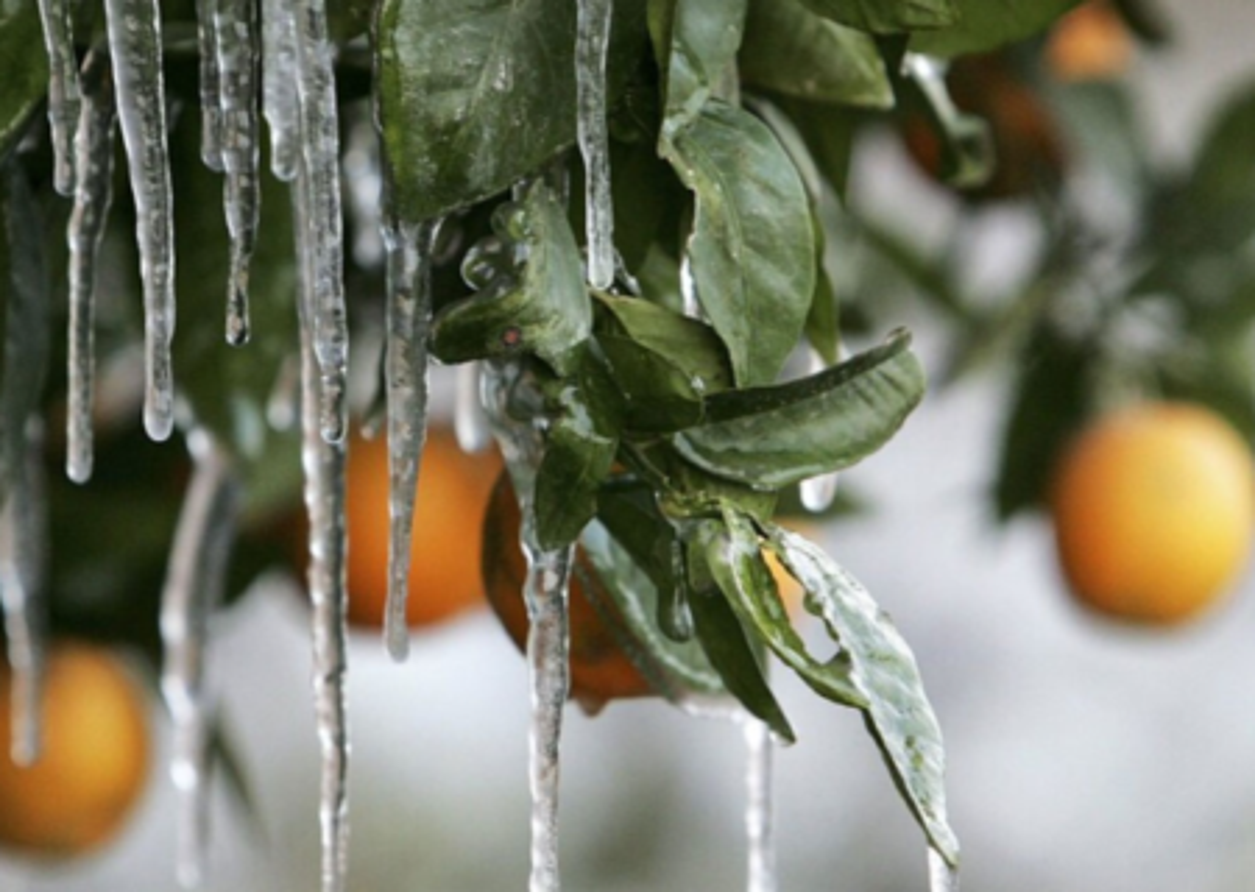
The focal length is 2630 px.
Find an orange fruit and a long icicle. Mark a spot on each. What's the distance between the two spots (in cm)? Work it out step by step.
Orange fruit: pixel (581, 614), depth ≈ 70.5 cm
Long icicle: pixel (408, 405), depth ≈ 64.2 cm
Gap in the image plane ≈ 6.9 cm
Depth gap = 70.5 − 64.2 = 6.3 cm
Total distance = √(gap in the image plane² + depth gap²) = √(6.9² + 6.3²) = 9.3 cm
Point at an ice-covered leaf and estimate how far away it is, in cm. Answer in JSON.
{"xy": [871, 675], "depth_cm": 58.4}
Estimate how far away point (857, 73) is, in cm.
70.4
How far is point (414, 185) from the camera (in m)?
0.607
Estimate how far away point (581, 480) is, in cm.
61.3
